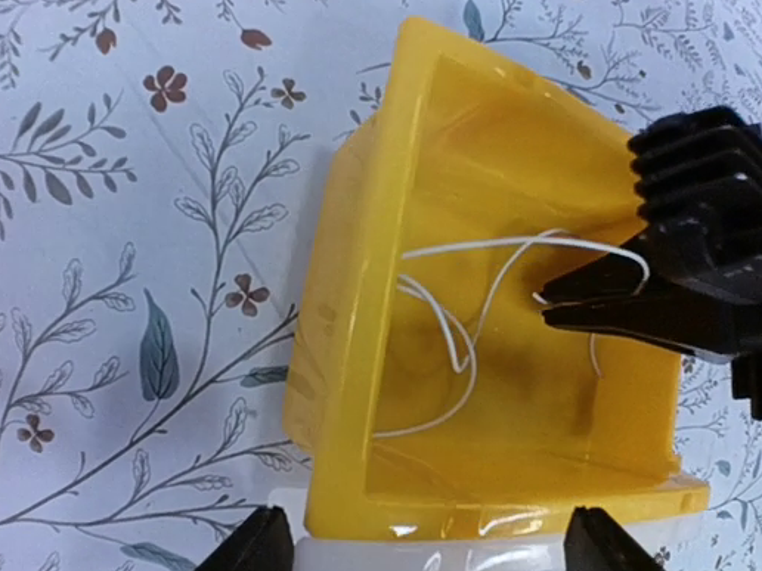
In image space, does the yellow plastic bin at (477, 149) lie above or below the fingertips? Above.
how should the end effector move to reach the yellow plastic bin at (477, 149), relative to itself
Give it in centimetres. 1.7 centimetres right / 5.4 centimetres up / 11.2 centimetres forward.
